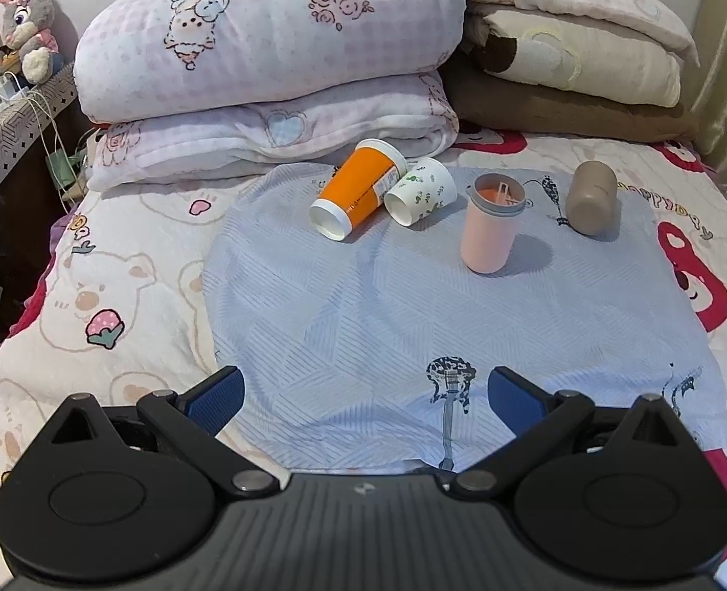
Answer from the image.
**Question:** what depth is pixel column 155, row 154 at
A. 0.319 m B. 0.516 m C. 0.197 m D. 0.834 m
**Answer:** B

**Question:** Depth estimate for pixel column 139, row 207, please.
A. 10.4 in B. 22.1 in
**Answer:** B

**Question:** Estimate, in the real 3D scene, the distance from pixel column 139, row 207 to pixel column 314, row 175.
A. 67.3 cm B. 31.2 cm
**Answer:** B

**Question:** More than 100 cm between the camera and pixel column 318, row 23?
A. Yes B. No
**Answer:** B

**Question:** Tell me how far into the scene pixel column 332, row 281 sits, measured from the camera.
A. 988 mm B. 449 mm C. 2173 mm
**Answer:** B

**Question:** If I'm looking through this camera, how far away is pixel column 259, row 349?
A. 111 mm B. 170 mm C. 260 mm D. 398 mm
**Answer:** D

